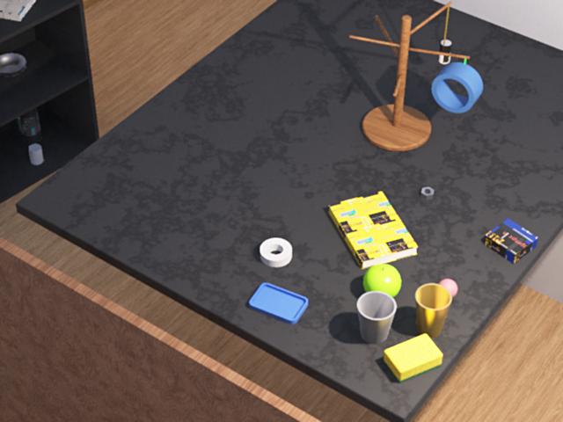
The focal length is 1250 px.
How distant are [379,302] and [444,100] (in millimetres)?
537

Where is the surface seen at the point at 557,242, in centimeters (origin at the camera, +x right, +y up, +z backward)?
(78.0, -8.8, -352.8)

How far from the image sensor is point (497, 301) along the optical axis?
2513mm

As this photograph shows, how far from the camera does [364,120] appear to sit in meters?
2.906

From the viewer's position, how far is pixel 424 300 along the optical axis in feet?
8.002

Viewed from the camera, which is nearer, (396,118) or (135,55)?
(396,118)

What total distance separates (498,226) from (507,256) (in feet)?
0.243

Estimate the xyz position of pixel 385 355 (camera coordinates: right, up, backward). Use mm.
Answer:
(199, -276, -2377)

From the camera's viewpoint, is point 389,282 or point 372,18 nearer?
point 389,282

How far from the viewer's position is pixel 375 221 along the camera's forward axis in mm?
2648

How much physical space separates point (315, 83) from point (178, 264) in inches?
26.76

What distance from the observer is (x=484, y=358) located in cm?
350.4

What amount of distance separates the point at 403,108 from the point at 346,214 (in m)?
0.399

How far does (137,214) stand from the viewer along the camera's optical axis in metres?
2.692

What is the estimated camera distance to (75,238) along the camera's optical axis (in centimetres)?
264.6

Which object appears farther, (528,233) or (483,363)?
(483,363)

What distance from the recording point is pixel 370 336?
2411 millimetres
